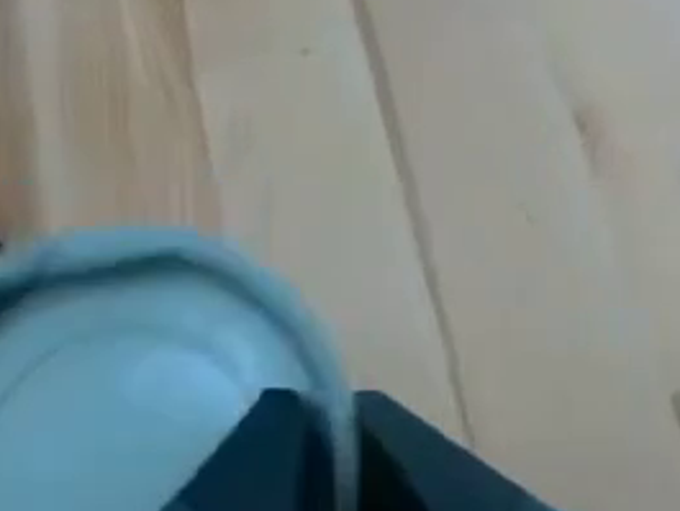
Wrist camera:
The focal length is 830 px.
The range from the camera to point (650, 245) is 0.186 m.
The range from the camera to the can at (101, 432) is 0.107 m.
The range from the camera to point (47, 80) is 0.207 m.
